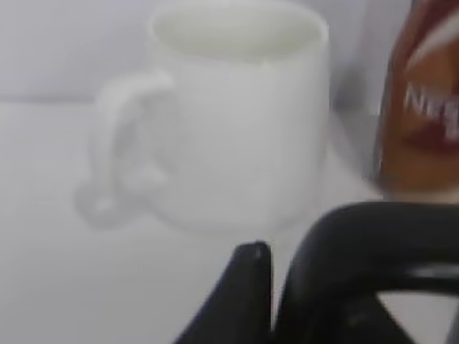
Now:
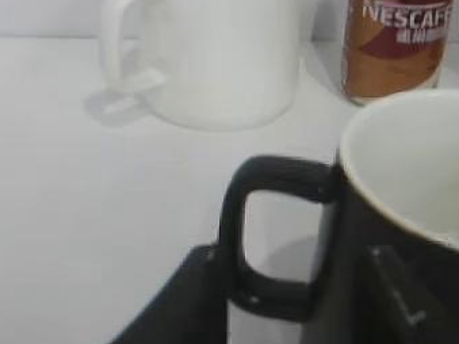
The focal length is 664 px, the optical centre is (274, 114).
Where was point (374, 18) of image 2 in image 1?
[419, 109]
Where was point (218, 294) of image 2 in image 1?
on the gripper
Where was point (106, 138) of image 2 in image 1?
[96, 250]
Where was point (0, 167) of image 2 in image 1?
out of view
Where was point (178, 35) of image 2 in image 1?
[184, 133]
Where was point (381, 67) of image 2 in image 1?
[421, 166]
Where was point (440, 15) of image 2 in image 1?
out of view
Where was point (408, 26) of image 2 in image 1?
out of view
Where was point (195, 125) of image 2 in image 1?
[202, 232]
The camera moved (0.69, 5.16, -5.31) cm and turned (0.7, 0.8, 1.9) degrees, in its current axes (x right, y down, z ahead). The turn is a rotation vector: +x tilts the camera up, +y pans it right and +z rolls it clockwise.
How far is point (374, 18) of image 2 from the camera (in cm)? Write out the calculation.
In image 1: (419, 109)
Lens distortion: small
Without the rotation = (419, 109) rotated by (-0.7, -0.8, -1.9) degrees = (409, 112)
Shift in y = 112 - 18 = 94 px
Pixels from centre = 112 - 114 = -2 px
Depth = (focal length · move down - pixels from centre · move ahead) / shift = (664 · 5.16 - (-2) · (-5.31)) / 94 = (3426.24 - 10.62) / 94 = 3415.62 / 94 = 36.3 cm
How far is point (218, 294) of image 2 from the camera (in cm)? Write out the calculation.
In image 1: it moves with the camera, so can't triangulate
Depth by eye ≈ 10.3 cm
